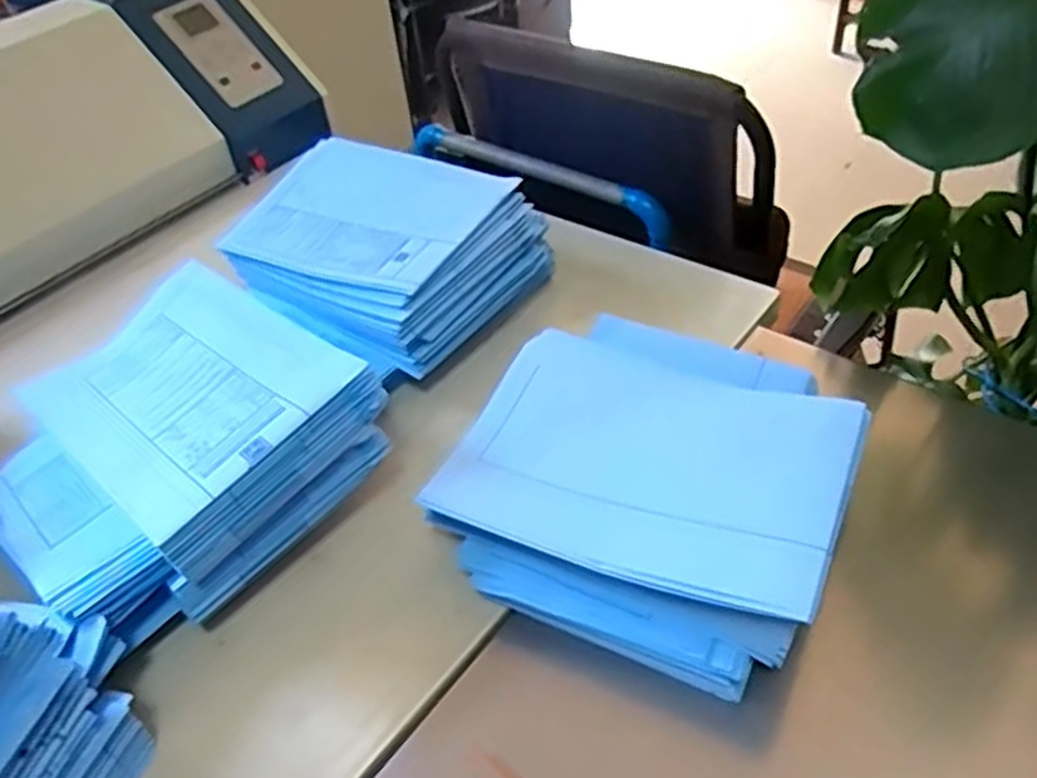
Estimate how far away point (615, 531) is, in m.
0.644
